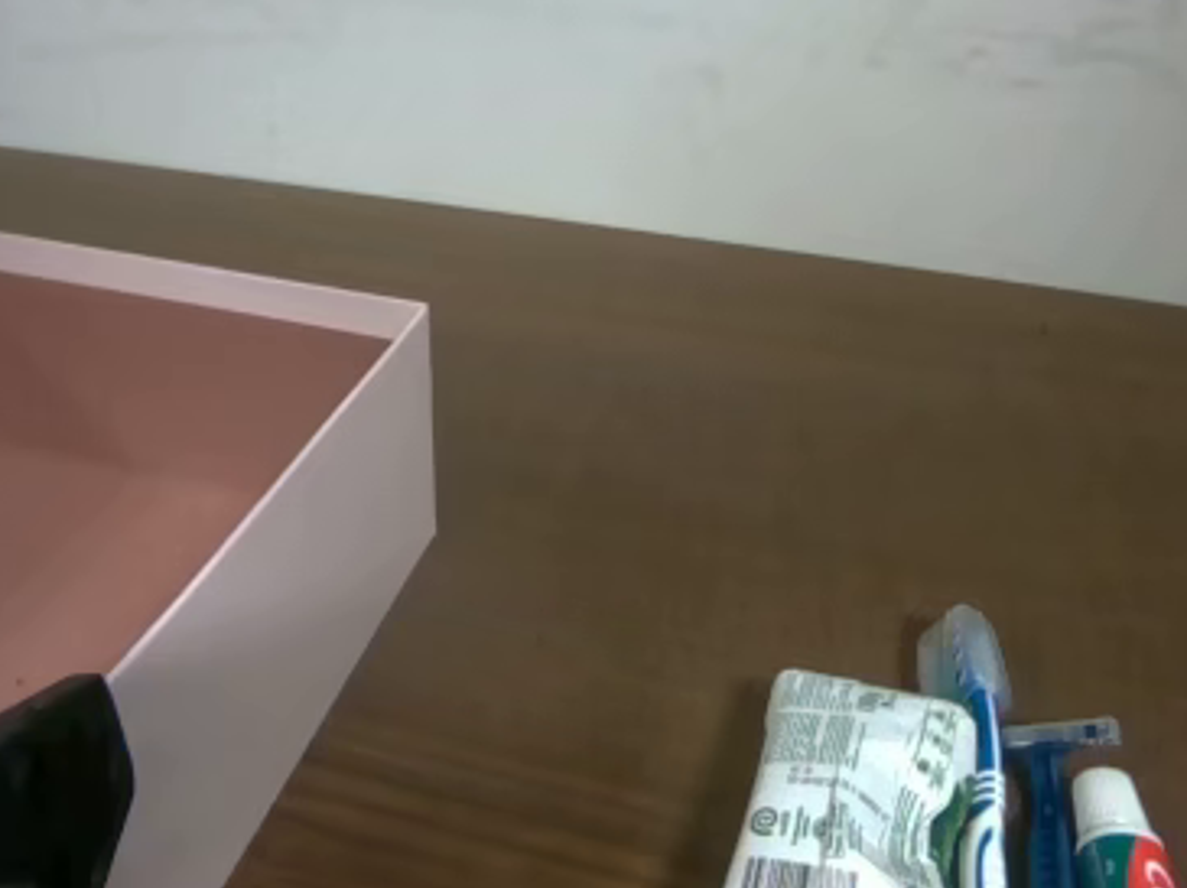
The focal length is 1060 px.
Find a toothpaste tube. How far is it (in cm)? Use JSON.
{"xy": [1120, 857], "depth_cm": 25.6}
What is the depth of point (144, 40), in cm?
63.7
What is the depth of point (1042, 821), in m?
0.277
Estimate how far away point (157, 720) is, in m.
0.210
